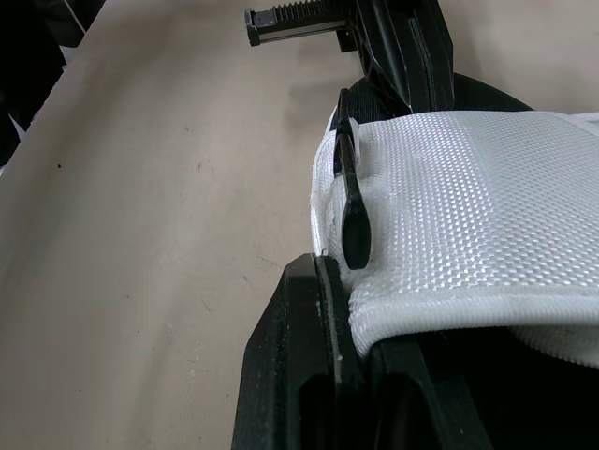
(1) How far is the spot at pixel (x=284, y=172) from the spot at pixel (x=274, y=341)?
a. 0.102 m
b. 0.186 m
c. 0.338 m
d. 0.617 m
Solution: a. 0.102 m
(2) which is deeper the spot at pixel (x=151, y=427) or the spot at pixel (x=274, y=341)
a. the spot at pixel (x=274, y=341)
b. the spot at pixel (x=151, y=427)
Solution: b. the spot at pixel (x=151, y=427)
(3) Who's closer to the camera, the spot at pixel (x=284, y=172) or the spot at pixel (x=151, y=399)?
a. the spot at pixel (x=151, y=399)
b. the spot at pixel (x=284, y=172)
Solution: a. the spot at pixel (x=151, y=399)
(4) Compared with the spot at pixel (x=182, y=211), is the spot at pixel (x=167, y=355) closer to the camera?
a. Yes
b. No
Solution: a. Yes
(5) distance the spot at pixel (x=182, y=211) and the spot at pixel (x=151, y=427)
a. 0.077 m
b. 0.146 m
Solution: a. 0.077 m
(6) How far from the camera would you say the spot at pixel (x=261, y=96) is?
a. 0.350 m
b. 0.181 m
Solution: b. 0.181 m
